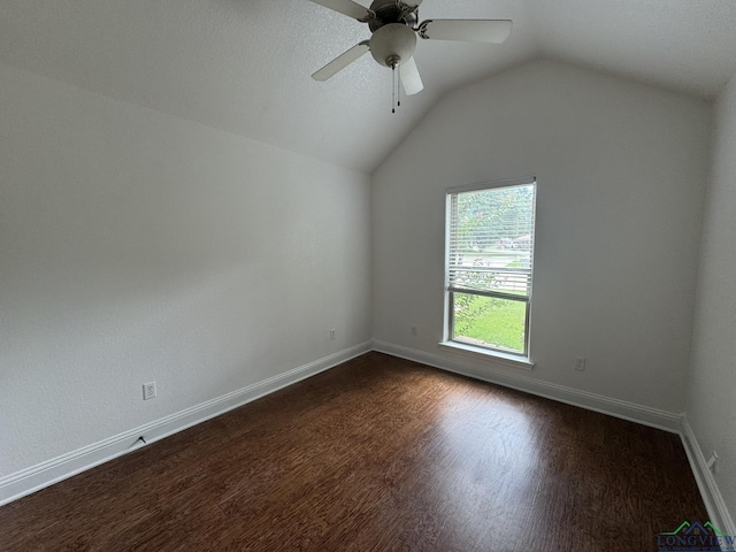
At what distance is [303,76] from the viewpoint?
230cm

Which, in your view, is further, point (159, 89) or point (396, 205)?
point (396, 205)

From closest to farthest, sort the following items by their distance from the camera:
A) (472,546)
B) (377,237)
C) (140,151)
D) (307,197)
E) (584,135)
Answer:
(472,546)
(140,151)
(584,135)
(307,197)
(377,237)

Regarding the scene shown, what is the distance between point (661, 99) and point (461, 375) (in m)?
2.80

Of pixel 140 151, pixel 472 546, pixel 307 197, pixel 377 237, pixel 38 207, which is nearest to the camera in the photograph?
pixel 472 546

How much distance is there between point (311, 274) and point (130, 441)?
1.95 m

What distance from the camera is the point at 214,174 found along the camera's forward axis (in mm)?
2457

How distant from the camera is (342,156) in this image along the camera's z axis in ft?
11.0

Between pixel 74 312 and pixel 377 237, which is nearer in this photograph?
pixel 74 312

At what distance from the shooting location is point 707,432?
1.79 metres

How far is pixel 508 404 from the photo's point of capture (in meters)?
2.70

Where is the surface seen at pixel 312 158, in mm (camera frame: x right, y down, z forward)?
(-581, -1228, 3191)

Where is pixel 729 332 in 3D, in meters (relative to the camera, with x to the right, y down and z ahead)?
(1.85, 0.29, 1.57)

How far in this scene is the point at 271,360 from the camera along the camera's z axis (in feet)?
9.78

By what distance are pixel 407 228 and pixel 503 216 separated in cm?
107

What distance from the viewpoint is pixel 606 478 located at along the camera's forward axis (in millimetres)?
1818

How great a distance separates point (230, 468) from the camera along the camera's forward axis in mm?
1938

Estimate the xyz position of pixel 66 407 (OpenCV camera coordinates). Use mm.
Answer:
(-1836, 801, 1863)

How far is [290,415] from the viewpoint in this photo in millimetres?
2547

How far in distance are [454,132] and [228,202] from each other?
91.7 inches

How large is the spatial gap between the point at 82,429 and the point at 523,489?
2.70 m

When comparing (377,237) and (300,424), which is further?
(377,237)

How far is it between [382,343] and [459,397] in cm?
140
